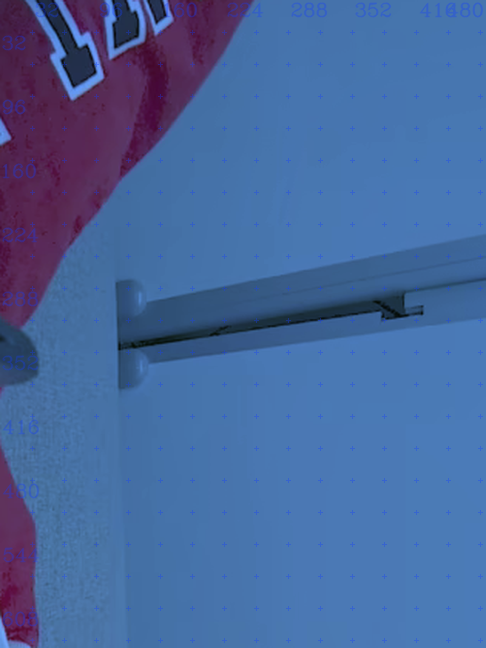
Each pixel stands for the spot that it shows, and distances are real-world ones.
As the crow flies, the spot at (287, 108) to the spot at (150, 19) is 60.1 centimeters.
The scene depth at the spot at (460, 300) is 74.1 centimeters.
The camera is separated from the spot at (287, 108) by 81.8 centimeters.
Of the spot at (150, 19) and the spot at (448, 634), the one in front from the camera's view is the spot at (150, 19).
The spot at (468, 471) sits 70.3 centimeters from the camera.
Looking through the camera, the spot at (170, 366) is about 80.6 centimeters away.
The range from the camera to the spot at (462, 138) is 76.5 centimeters.
